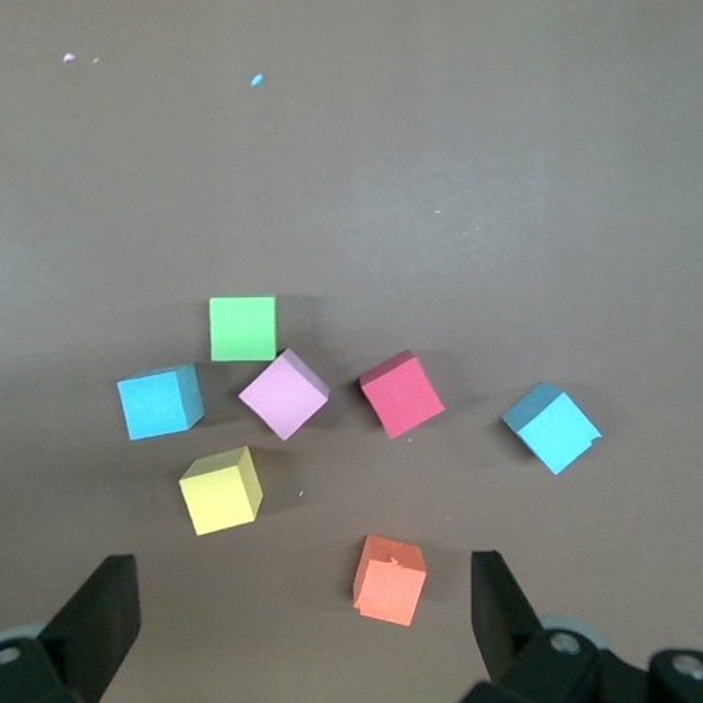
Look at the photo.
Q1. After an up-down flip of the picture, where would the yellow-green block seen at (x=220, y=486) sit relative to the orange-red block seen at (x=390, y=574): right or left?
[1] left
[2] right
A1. [1]

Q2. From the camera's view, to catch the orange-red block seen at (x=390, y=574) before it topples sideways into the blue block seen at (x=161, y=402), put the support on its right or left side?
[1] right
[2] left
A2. [2]

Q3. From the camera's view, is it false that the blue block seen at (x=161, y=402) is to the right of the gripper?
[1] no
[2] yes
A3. [2]

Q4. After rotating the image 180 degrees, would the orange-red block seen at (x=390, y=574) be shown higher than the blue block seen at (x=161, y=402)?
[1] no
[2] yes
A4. [2]

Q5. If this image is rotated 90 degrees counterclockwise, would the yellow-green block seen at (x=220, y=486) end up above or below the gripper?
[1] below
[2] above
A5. [1]

